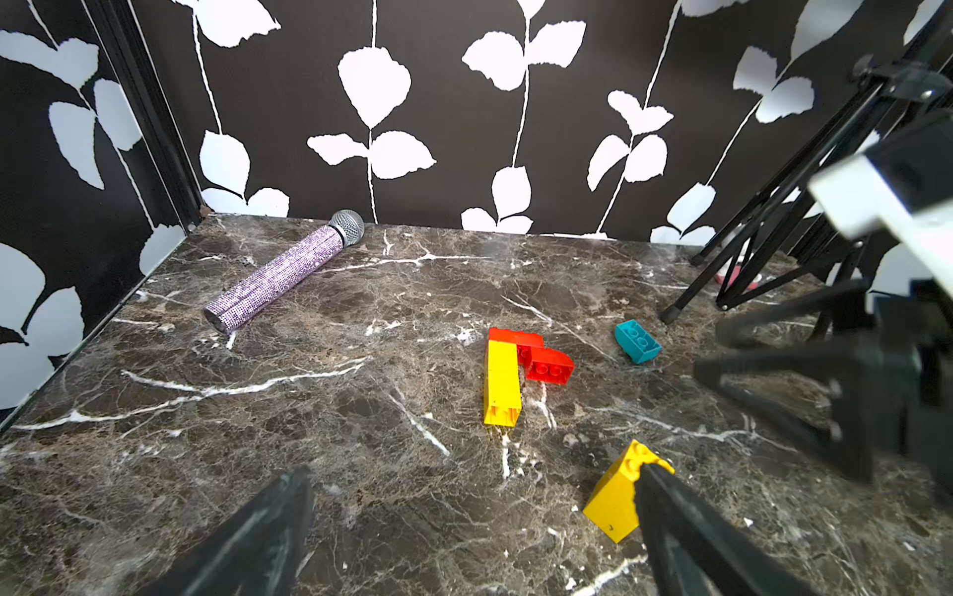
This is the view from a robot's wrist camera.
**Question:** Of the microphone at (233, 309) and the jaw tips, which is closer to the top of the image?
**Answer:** the microphone at (233, 309)

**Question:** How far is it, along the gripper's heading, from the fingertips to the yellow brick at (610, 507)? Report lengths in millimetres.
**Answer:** 97 millimetres

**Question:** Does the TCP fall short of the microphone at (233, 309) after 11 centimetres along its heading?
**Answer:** yes

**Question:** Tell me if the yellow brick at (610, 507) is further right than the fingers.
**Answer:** yes

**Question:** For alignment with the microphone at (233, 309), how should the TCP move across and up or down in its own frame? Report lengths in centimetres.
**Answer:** 25.2 centimetres to the left / 9.2 centimetres down

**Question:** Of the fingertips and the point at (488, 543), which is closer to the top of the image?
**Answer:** the fingertips

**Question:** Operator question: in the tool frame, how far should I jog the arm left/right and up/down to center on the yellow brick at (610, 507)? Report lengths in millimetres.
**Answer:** 111 millimetres to the right / 170 millimetres down

